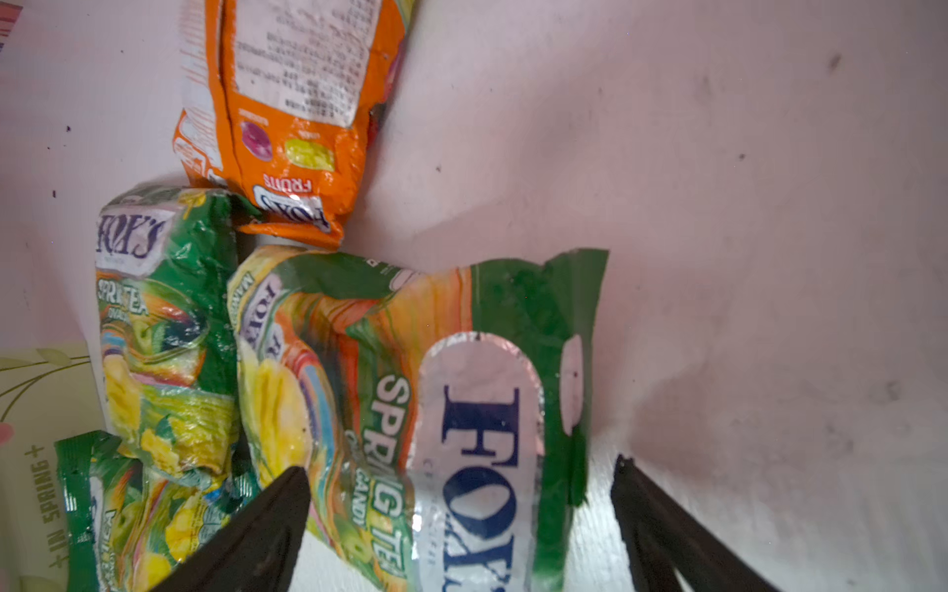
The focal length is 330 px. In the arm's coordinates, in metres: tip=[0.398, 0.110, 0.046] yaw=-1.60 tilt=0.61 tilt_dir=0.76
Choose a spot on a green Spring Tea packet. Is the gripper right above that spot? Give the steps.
Green Spring Tea packet: pixel (462, 390)
Spot straight below the gripper: (450, 484)
Offset right in the image ≈ 0.007 m
Offset up in the image ≈ 0.028 m
Image right, in the arm's axes = (cos(yaw), sin(yaw)) = (cos(-1.60), sin(-1.60)) = (-0.029, -1.000)
Image up, in the arm's axes = (-sin(yaw), cos(yaw)) = (1.000, -0.029)
Move = offset right * image right + offset up * image up = 0.007 * (-0.029, -1.000) + 0.028 * (1.000, -0.029) = (0.028, -0.008) m
New position = tip + move = (0.398, 0.110) + (0.028, -0.008) = (0.426, 0.102) m
Length of the move = sqrt(0.028^2 + (-0.008)^2) = 0.029 m
Lined up (within 0.02 m)? 0.029 >= 0.02, so no
